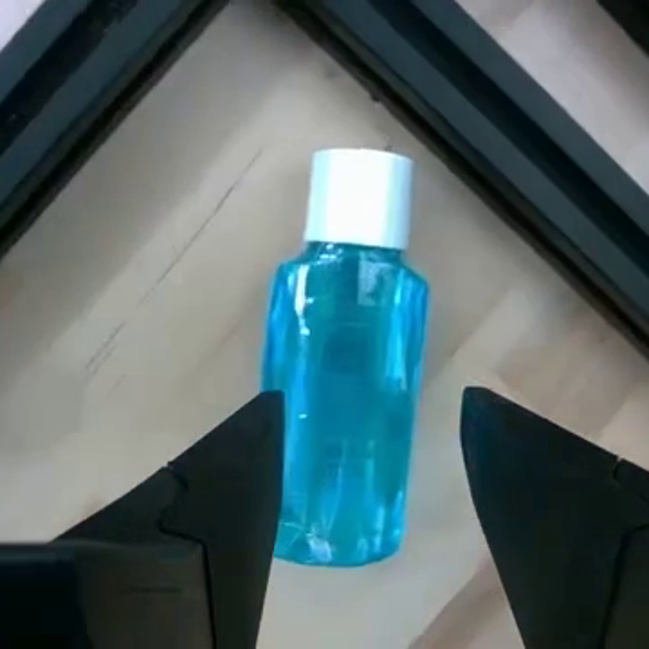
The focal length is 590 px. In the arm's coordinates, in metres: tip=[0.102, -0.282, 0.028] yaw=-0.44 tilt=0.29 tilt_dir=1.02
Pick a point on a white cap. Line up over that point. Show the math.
White cap: pixel (361, 177)
Where the gripper would land: (374, 402)
Gap right in the picture ≈ -0.003 m
Gap up in the picture ≈ 0.047 m
Picture right, in the arm's axes = (cos(yaw), sin(yaw)) = (cos(-0.44), sin(-0.44)) = (0.905, -0.426)
Picture up, in the arm's axes = (-sin(yaw), cos(yaw)) = (0.426, 0.905)
Move = gap right · picture right + gap up · picture up = -0.003 · (0.905, -0.426) + 0.047 · (0.426, 0.905) = (0.017, 0.044) m
Goal = tip + move = (0.102, -0.282) + (0.017, 0.044) = (0.119, -0.238) m
Length of the move = √(0.017² + 0.044²) = 0.047 m
Already lined up (within 0.02 m)? 0.047 ≥ 0.02, so no
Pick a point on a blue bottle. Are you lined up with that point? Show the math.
Blue bottle: pixel (350, 296)
Where the gripper would land: (374, 402)
Gap right in the picture ≈ -0.005 m
Gap up in the picture ≈ 0.022 m
Picture right, in the arm's axes = (cos(yaw), sin(yaw)) = (cos(-0.44), sin(-0.44)) = (0.905, -0.426)
Picture up, in the arm's axes = (-sin(yaw), cos(yaw)) = (0.426, 0.905)
Move = gap right · picture right + gap up · picture up = -0.005 · (0.905, -0.426) + 0.022 · (0.426, 0.905) = (0.005, 0.022) m
Goal = tip + move = (0.102, -0.282) + (0.005, 0.022) = (0.107, -0.260) m
Length of the move = √(0.005² + 0.022²) = 0.023 m
Lined up (within 0.02 m)? 0.023 ≥ 0.02, so no
